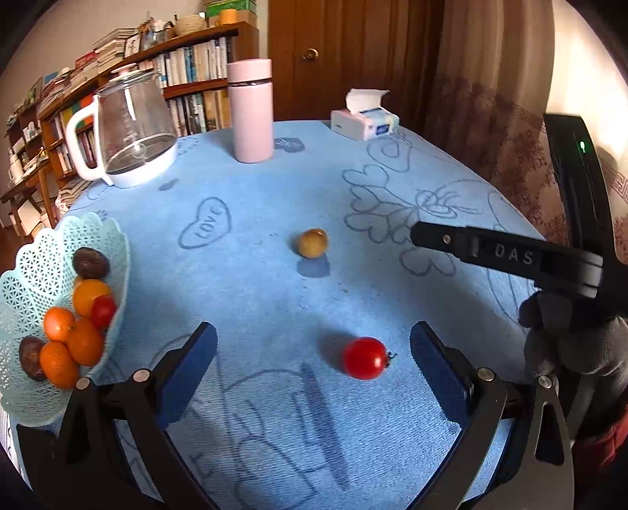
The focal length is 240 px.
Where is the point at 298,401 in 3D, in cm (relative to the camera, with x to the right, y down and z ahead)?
(-0.8, 8.9, 12.9)

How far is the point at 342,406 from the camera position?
127 mm

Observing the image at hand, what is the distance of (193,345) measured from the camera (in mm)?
86

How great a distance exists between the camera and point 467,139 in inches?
27.81

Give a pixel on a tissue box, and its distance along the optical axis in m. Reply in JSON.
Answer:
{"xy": [366, 120], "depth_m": 0.395}

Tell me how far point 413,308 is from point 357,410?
9.4 centimetres

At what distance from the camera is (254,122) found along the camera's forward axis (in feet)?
0.983

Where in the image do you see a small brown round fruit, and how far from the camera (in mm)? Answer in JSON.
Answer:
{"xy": [311, 244], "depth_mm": 204}

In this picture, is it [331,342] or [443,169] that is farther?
[443,169]

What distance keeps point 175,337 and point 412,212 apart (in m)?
0.276

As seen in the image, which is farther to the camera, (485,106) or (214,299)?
(485,106)

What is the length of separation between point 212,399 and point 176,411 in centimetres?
7.2

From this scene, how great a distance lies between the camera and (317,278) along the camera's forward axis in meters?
0.200

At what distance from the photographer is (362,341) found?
14.1cm

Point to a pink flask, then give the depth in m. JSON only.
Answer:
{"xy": [250, 112], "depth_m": 0.287}

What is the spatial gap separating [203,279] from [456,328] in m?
0.216

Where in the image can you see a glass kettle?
(128, 130)

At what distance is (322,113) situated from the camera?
105.2 cm

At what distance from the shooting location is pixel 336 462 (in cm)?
10.0

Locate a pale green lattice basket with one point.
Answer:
[26, 259]

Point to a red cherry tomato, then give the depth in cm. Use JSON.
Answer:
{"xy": [364, 357], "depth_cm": 13.2}

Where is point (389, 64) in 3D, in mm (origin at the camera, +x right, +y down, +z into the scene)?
(374, -930, 846)

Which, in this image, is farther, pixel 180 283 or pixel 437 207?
pixel 437 207
